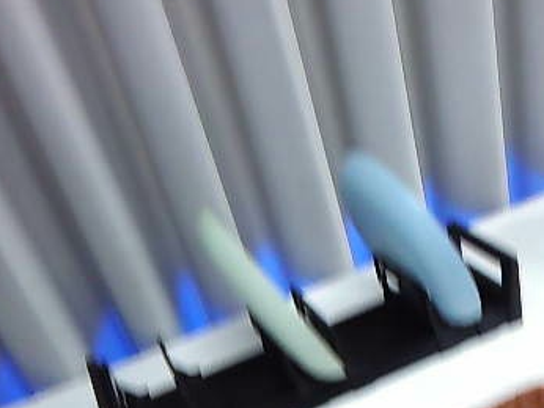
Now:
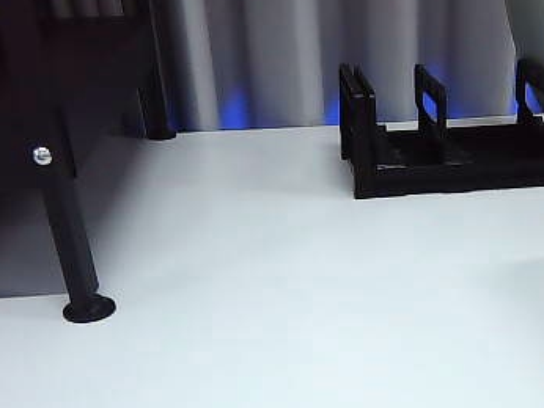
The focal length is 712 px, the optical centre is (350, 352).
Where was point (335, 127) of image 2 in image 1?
hidden
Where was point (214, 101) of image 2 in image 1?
out of view
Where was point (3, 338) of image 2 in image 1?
out of view
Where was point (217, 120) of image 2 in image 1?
out of view
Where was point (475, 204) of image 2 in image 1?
out of view
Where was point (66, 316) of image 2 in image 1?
out of view
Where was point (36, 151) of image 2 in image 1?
out of view
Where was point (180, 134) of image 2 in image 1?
out of view
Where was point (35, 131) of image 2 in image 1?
out of view
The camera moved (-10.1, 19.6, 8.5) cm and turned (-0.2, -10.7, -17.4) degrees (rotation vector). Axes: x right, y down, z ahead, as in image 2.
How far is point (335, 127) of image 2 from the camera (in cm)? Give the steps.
In image 1: hidden, so can't triangulate
Depth by eye ≈ 75.5 cm
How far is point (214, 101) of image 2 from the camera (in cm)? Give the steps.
In image 1: out of view, so can't triangulate
Depth by eye ≈ 74.4 cm
